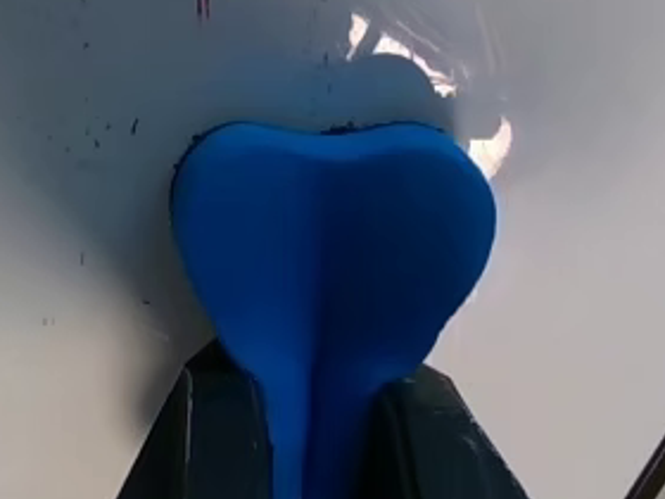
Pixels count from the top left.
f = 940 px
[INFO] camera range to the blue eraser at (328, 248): 10.3 centimetres
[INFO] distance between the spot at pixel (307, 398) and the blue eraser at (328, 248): 1.8 centimetres
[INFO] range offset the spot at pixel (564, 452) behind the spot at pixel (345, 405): 5.2 centimetres
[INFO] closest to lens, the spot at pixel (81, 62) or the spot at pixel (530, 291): the spot at pixel (81, 62)
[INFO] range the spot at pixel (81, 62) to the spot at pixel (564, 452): 10.1 centimetres
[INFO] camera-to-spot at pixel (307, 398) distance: 10.8 centimetres
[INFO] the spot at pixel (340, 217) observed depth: 10.3 centimetres
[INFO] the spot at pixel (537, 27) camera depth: 11.5 centimetres
